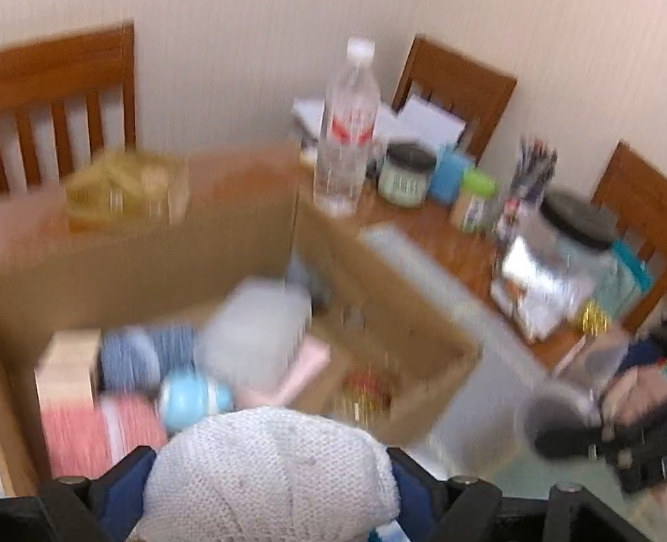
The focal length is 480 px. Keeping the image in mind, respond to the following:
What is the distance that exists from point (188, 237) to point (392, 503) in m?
0.30

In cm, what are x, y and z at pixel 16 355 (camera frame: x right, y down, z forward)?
(-24.8, 6.0, 31.4)

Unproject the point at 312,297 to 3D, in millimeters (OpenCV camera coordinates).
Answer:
(-17, 22, 400)

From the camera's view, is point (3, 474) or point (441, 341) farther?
point (441, 341)

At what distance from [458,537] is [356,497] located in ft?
0.15

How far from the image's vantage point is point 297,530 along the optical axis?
109mm

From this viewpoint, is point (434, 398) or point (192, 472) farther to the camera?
point (434, 398)

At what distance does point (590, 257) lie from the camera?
0.43 m

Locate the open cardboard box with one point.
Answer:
[11, 425]

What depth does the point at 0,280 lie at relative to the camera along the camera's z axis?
0.28 meters

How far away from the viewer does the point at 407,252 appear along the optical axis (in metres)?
0.57

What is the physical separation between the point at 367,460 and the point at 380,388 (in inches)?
8.80

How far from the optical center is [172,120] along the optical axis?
3.729 feet

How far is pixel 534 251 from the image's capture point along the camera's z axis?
51.1 cm

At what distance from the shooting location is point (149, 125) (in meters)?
1.11

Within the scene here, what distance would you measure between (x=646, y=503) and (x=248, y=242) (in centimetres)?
45.2

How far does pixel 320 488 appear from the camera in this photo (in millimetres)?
114

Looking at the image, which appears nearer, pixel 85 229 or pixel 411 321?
pixel 411 321
